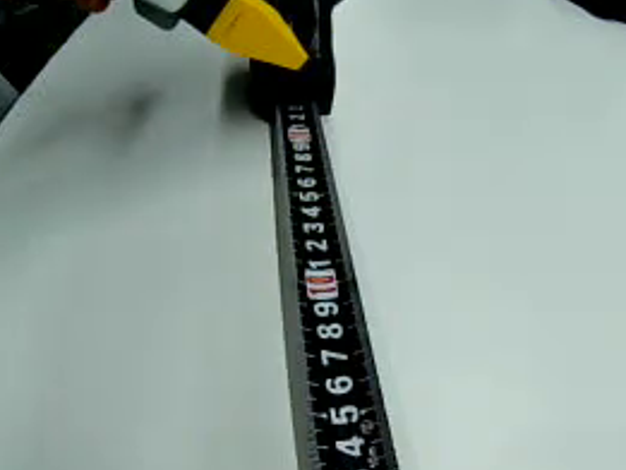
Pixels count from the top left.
What distance is point [315, 312] from the camera at? In metres, please. 0.165 m.
Range to the blade at [322, 322]? In metres, please. 0.162 m.
Which object, point [495, 171] or point [509, 413], has more distance to the camera? Point [495, 171].
What's the camera's distance to point [106, 432]? In metres, please. 0.151 m.
